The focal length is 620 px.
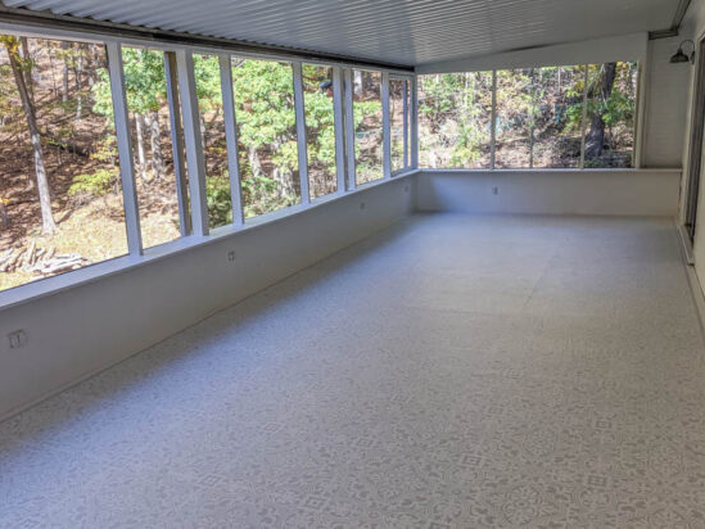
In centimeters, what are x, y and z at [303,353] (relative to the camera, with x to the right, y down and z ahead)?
(-36, 65, 451)

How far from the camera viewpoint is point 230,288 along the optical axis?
578cm

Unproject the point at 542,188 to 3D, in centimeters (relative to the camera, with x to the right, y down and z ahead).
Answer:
(310, -125, 1015)

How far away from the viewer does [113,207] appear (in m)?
4.60

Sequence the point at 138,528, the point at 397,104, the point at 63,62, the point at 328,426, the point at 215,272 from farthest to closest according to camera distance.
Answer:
the point at 397,104 → the point at 215,272 → the point at 63,62 → the point at 328,426 → the point at 138,528

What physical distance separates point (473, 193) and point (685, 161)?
327cm

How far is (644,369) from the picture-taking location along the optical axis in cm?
403

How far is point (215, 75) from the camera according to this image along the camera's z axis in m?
5.60

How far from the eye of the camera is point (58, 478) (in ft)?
9.84

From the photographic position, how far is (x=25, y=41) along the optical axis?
3.87 metres

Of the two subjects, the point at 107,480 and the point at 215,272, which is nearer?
the point at 107,480

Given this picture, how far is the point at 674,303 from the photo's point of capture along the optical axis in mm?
5309

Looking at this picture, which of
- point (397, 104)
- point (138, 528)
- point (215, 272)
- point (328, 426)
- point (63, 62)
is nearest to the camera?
point (138, 528)

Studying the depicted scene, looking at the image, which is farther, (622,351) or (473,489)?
(622,351)

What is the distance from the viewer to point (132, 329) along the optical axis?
4.60m

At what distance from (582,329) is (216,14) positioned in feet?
11.7

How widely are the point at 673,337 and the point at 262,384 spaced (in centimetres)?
299

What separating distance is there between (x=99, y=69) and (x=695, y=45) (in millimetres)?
6880

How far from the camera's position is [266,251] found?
633 centimetres

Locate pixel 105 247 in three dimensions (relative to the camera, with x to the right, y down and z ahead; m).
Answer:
(-1.85, -0.13, 4.61)

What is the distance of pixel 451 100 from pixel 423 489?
8625mm

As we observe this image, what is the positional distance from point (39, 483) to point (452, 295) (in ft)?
12.6
